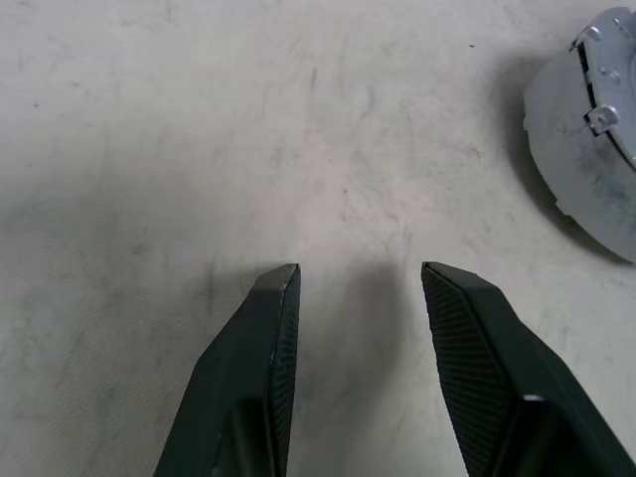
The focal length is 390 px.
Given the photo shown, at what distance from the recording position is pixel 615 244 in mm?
127

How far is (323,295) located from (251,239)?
0.03m

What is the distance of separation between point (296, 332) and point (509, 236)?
0.263ft

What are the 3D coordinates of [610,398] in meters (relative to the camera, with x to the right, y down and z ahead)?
(0.089, 0.047, 0.117)

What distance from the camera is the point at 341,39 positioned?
149 millimetres

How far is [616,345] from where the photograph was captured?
125 mm

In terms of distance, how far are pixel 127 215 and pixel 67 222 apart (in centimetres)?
1.5

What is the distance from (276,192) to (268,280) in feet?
0.11

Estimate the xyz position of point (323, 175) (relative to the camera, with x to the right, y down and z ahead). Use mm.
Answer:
(2, -21, 123)

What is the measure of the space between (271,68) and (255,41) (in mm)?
13

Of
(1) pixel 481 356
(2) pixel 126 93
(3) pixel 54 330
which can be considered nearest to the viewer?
(1) pixel 481 356

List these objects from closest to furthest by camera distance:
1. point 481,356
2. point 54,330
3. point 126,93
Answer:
point 481,356, point 54,330, point 126,93

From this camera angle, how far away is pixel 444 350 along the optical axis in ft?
0.31

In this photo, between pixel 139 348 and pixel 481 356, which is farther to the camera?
pixel 139 348

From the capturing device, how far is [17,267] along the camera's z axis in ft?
0.31

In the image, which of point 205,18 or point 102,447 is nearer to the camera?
point 102,447

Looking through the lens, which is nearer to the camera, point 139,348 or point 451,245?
point 139,348

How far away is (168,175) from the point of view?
0.11m

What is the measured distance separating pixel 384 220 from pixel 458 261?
2.7cm

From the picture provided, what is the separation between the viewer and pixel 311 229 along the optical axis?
4.53 inches

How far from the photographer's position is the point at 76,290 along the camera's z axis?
3.73 inches

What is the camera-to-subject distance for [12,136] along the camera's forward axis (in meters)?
0.11

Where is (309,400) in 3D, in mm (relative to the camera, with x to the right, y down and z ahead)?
(-2, 38, 94)
